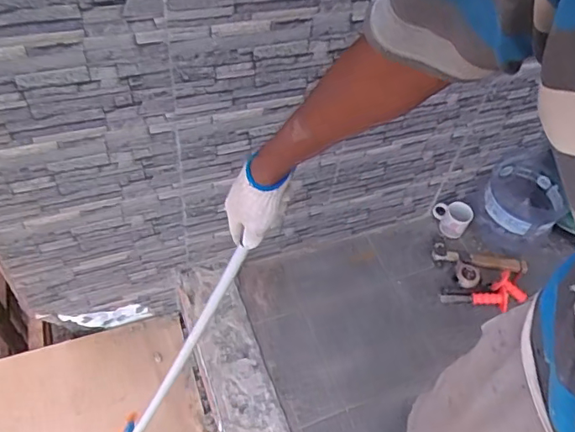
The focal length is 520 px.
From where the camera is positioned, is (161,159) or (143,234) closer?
(161,159)

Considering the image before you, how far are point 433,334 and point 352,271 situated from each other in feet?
0.948

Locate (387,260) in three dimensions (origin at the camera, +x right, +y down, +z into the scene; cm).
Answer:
(31.6, 13.9, 163.1)

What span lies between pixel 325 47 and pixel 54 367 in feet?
3.330

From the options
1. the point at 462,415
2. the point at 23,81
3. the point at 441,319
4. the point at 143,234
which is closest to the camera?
the point at 462,415

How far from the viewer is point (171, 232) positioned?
48.12 inches

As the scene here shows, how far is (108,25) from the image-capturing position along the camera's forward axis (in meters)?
0.778

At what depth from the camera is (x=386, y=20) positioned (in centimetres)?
36.6

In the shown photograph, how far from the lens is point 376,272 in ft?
5.061

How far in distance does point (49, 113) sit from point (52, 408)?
794 mm

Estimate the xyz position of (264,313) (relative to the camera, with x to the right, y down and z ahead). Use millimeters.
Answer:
(-59, 259, 1382)

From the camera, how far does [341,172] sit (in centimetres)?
131.5

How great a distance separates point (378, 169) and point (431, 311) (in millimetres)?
439

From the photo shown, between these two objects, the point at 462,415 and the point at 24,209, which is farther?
the point at 24,209

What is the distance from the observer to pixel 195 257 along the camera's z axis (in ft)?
4.377

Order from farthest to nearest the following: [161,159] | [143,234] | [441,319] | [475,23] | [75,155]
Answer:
[441,319], [143,234], [161,159], [75,155], [475,23]

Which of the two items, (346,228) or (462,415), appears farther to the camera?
(346,228)

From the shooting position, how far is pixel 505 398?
543 mm

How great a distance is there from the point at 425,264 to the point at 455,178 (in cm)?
27.8

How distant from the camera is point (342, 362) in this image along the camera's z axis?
1.353 m

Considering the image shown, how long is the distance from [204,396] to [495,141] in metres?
1.078

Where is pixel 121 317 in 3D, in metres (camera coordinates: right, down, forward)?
(-0.441, 0.269, 1.409)

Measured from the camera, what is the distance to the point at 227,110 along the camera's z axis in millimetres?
1011
